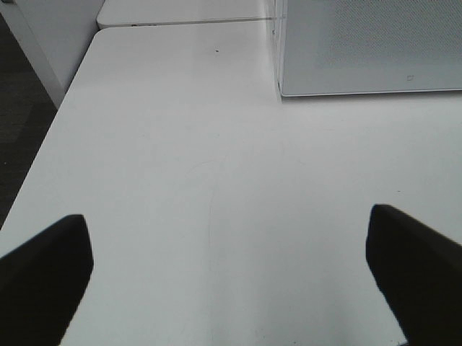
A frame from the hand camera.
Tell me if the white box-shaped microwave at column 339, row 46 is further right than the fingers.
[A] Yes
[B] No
A
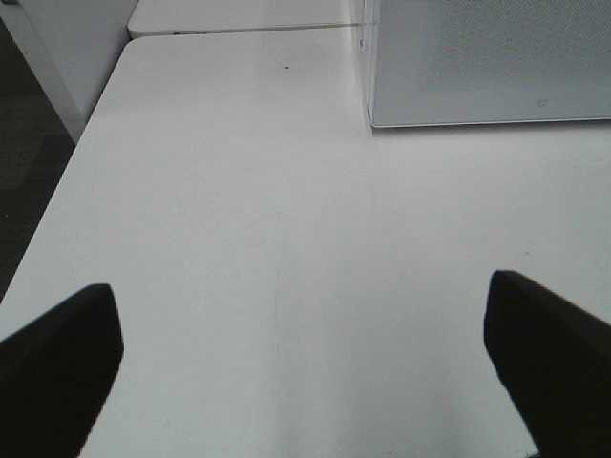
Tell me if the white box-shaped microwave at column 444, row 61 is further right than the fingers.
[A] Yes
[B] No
A
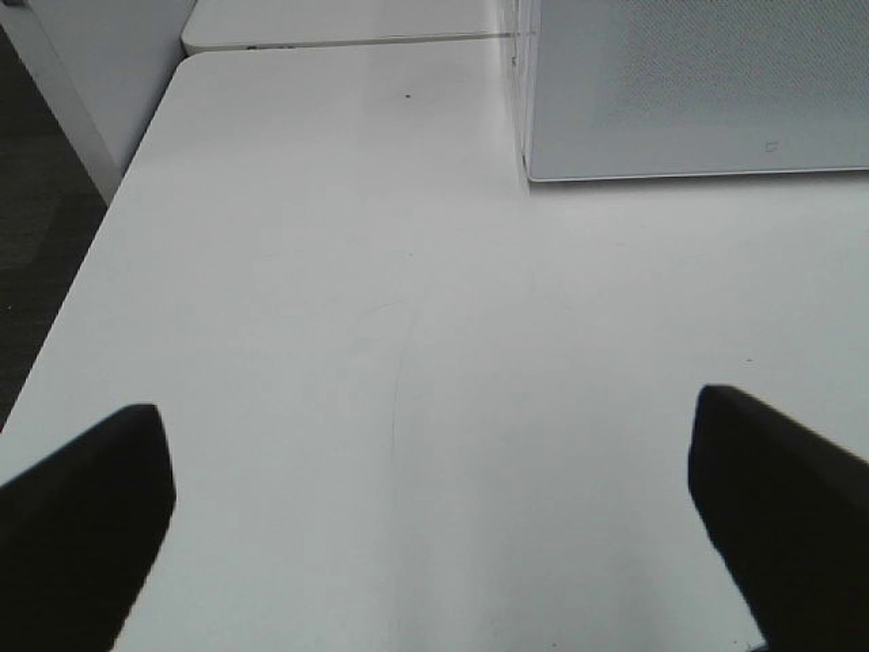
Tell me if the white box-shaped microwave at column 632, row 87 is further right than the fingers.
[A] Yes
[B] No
A
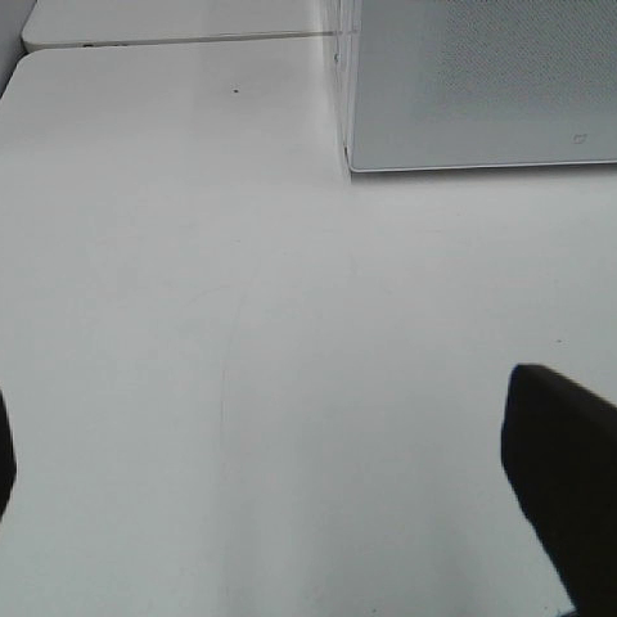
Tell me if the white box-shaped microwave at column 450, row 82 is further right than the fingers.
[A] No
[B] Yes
B
